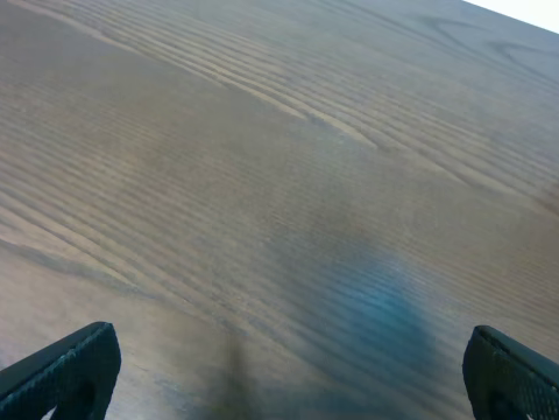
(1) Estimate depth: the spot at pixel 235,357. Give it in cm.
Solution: approximately 19.7 centimetres
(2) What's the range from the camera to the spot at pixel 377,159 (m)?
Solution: approximately 0.297 metres
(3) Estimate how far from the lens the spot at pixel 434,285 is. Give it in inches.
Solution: approximately 9.3 inches
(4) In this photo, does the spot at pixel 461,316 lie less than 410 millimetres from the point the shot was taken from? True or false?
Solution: true
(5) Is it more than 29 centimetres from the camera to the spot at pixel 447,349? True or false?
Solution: false
